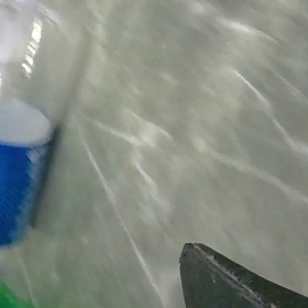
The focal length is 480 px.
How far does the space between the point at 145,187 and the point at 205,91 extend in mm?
54

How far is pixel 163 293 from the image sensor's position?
221 mm

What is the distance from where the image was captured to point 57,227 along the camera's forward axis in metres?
0.28

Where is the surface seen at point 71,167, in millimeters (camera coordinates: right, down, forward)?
(-49, 8, 275)

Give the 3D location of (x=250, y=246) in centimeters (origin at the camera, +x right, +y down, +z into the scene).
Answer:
(3.5, 3.6, 18.8)

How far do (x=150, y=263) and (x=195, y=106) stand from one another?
0.250ft

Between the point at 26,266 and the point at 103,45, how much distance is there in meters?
0.16

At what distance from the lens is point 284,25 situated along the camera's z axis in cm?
17.9

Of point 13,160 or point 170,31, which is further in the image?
point 13,160

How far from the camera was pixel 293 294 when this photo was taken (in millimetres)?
104

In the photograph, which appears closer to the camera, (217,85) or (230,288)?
(230,288)

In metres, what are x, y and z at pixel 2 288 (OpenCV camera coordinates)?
(-0.093, 0.083, 0.278)

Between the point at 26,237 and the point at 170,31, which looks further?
the point at 26,237

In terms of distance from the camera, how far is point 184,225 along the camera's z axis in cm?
21.1

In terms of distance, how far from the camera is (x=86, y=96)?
0.26m

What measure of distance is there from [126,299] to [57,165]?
3.60 inches

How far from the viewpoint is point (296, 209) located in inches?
6.88

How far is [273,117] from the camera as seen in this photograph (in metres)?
0.18

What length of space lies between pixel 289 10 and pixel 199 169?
67mm

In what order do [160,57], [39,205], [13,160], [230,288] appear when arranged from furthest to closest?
1. [39,205]
2. [13,160]
3. [160,57]
4. [230,288]

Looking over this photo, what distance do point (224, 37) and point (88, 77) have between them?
0.09m

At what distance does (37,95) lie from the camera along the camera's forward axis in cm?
25.7

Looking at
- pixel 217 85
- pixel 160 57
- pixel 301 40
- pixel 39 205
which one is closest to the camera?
pixel 301 40
